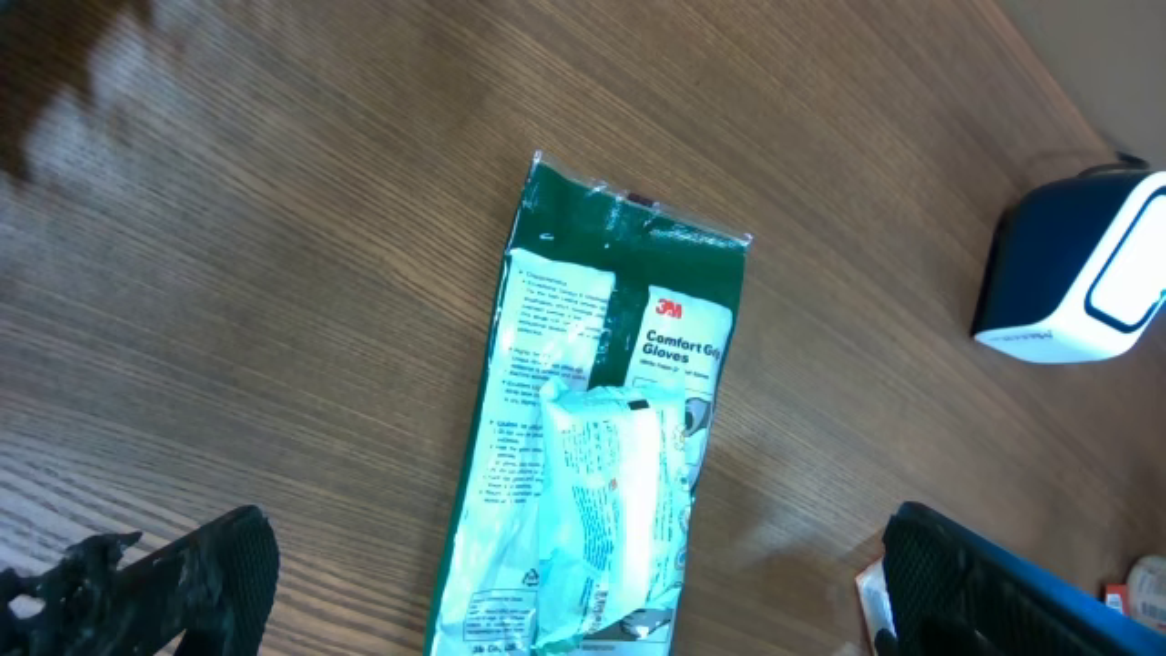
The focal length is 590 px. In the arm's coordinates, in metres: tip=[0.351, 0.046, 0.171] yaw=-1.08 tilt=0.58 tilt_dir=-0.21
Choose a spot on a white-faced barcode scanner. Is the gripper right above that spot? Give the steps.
White-faced barcode scanner: pixel (1075, 276)
Where the gripper would land: (417, 394)
Gap right in the image ≈ 0.378 m
Gap up in the image ≈ 0.063 m
Image right, in the arm's axes = (cos(yaw), sin(yaw)) = (cos(-1.08), sin(-1.08)) = (0.471, -0.882)
Image up, in the arm's axes = (-sin(yaw), cos(yaw)) = (0.882, 0.471)
Move = gap right × image right + gap up × image up = 0.378 × (0.471, -0.882) + 0.063 × (0.882, 0.471) = (0.234, -0.304) m
Goal = tip + move = (0.351, 0.046) + (0.234, -0.304) = (0.585, -0.258) m
Distance to move = √(0.234² + (-0.304)²) = 0.384 m
Lined up (within 0.02 m)? 0.384 ≥ 0.02, so no
